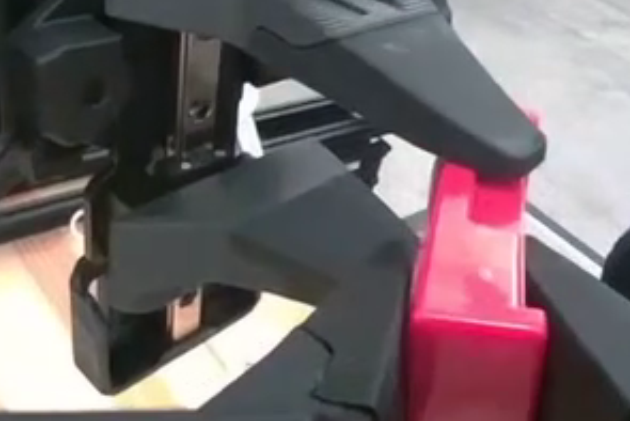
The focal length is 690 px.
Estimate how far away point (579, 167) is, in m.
2.195
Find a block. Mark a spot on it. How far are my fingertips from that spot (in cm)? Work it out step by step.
Where the fingertips would meet: pixel (461, 270), depth ≈ 11.0 cm
Block: pixel (473, 319), depth ≈ 7.4 cm
Forward = object depth - fingertip depth = 7.4 - 11.0 = -3.6 cm
Right of the fingertips ≈ -0.2 cm
Down from the fingertips ≈ -0.1 cm
Straight-line distance = sqrt(forward^2 + right^2 + down^2) = sqrt((-3.6)^2 + (-0.2)^2 + (-0.1)^2) = 3.6 cm
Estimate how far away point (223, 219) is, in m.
0.142
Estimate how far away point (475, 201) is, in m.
0.101
